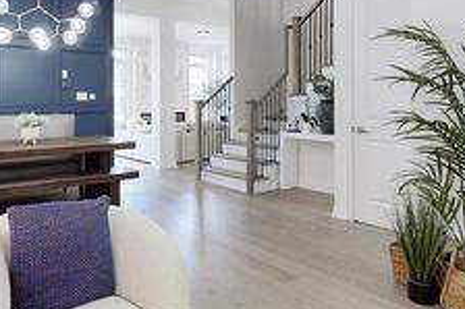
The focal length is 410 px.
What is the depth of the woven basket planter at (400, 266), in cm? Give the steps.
Opposite edges: (395, 241), (402, 285)
True span ~ 28.4 cm
Apparent span = sqrt((402 - 395)**2 + (285 - 241)**2) = 45 px
Distance = focal length * true span / apparent span = 410 * 28.4 / 45 = 258.8 cm
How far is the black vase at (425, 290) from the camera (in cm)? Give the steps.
Opposite edges: (406, 292), (440, 292)
True span ~ 19.6 cm
Apparent span = 440 - 406 = 34 px
Distance = focal length * true span / apparent span = 410 * 19.6 / 34 = 236.4 cm
